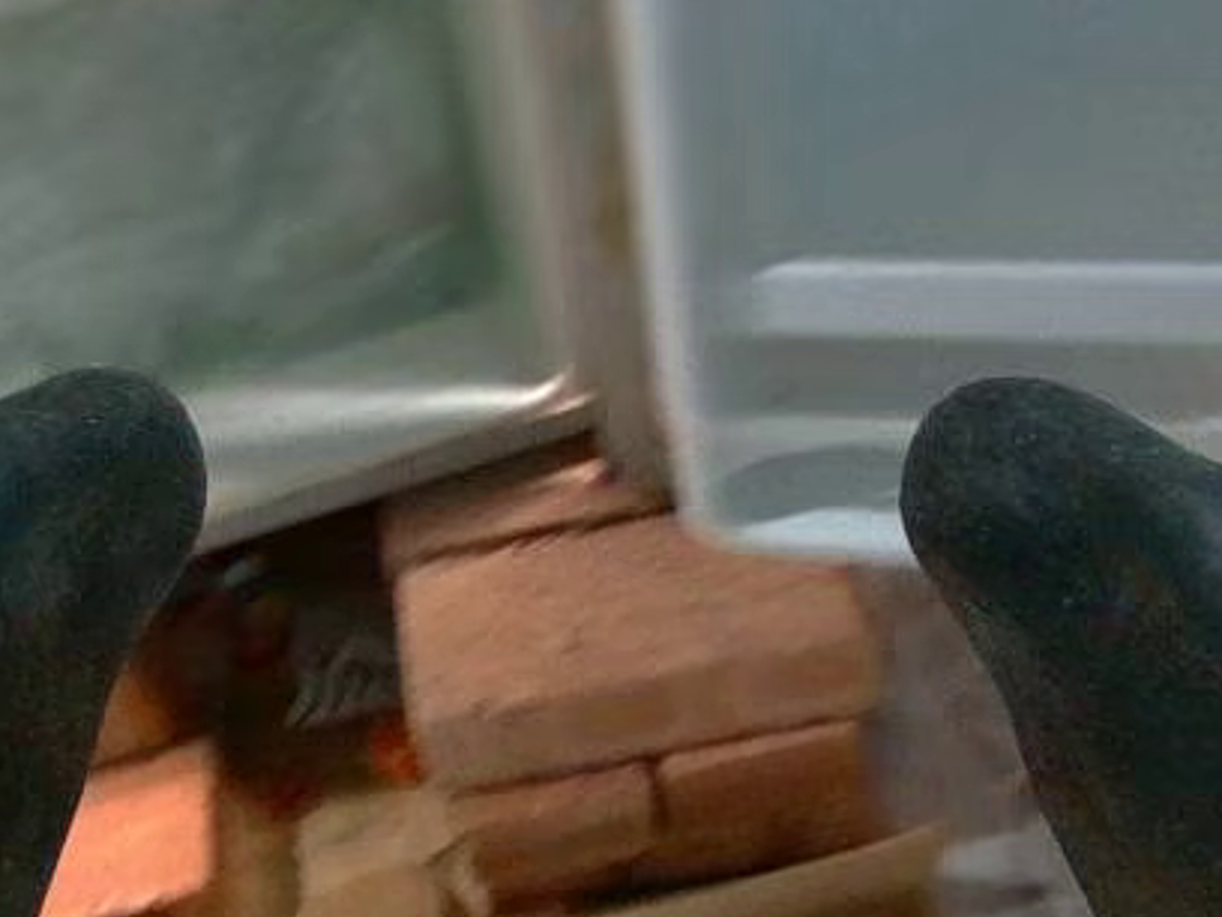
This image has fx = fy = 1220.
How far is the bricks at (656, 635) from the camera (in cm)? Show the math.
True size ≈ 20.4 cm
Edges: (404, 689), (855, 593)
Size in pixels = √((855 − 404)² + (689 − 593)²) = 461 px
Depth = focal length × true size / size in pixels = 1220 × 20.4 / 461 = 54.0 cm
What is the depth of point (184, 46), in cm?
52.2
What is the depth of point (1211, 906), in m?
0.068
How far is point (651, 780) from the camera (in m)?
0.570
